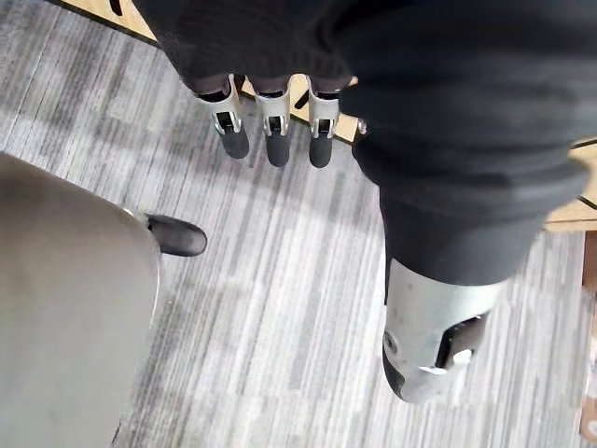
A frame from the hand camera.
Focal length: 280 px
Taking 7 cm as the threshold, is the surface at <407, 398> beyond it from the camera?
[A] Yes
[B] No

A

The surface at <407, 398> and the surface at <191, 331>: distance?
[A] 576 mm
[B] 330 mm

A

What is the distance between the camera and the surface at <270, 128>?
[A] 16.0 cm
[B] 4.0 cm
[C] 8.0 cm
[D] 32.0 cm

A

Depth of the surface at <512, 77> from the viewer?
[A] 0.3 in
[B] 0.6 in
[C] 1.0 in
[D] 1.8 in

D

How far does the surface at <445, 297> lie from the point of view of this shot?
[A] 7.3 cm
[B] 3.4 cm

A

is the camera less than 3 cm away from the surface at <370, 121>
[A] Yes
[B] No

B

